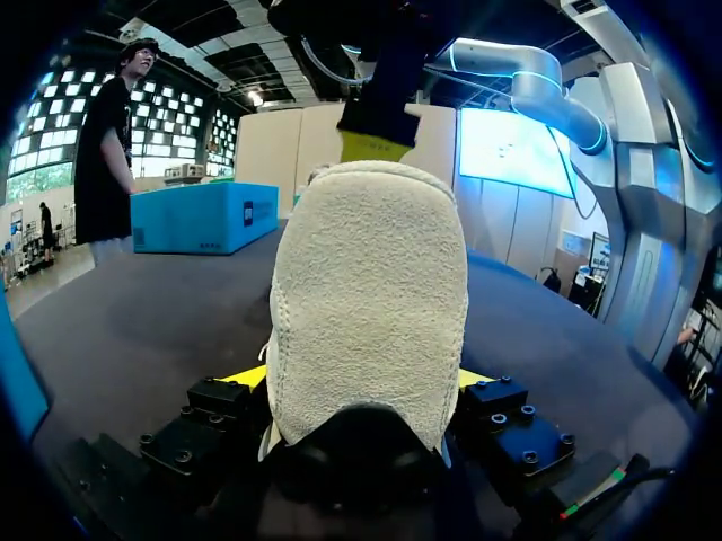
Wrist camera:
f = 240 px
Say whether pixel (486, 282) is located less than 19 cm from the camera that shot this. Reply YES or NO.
NO
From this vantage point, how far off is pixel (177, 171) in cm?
The depth of pixel (177, 171) is 279.4 cm.
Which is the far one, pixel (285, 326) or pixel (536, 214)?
Of the pair pixel (285, 326) and pixel (536, 214), the one farther out is pixel (536, 214).
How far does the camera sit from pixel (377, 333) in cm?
Pixel (377, 333) is at a depth of 7.6 cm.
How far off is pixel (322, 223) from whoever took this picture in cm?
Pixel (322, 223) appears at a camera distance of 7.7 cm.
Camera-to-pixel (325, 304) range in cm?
From the lens, pixel (325, 304) is about 7.7 cm away.
